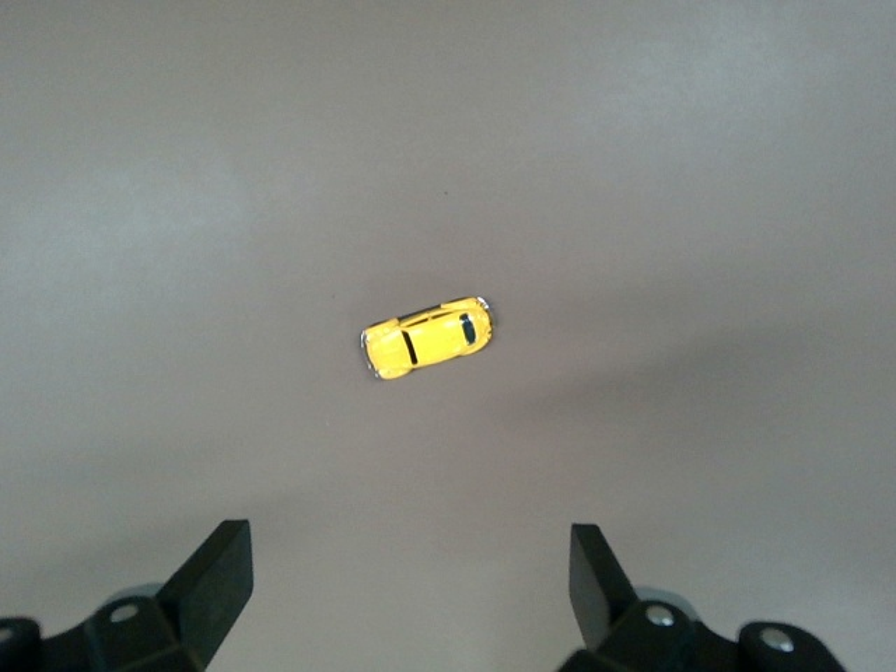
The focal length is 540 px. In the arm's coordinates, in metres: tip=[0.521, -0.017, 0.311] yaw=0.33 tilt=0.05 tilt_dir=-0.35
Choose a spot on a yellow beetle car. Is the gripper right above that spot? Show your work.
Yellow beetle car: pixel (443, 332)
Going straight down, the gripper lands at: (420, 359)
Offset right in the picture ~ 0.019 m
Offset up in the picture ~ 0.022 m
Picture right, in the arm's axes = (cos(yaw), sin(yaw)) = (cos(0.33), sin(0.33)) = (0.946, 0.324)
Picture up, in the arm's axes = (-sin(yaw), cos(yaw)) = (-0.324, 0.946)
Move = offset right * picture right + offset up * picture up = 0.019 * (0.946, 0.324) + 0.022 * (-0.324, 0.946) = (0.011, 0.027) m
Target = tip + move = (0.521, -0.017) + (0.011, 0.027) = (0.532, 0.010) m
Distance to move = sqrt(0.011**2 + 0.027**2) = 0.029 m
Lined up (within 0.02 m)? 0.029 >= 0.02, so no
